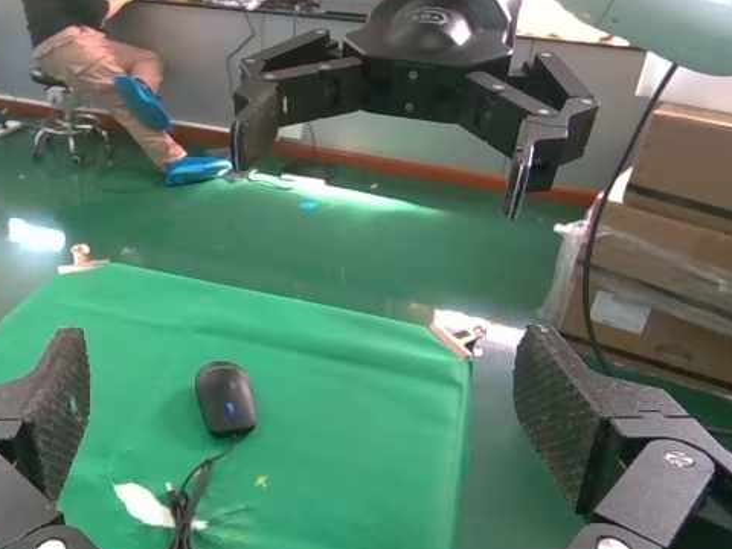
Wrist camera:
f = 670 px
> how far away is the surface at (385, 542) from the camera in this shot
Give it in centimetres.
62 centimeters
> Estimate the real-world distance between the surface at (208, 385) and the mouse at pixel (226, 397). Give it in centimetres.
3 centimeters
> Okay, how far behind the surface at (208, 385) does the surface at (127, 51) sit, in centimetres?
290 centimeters
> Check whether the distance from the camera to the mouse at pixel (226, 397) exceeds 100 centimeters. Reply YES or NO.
NO
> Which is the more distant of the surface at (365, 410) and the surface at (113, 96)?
the surface at (113, 96)
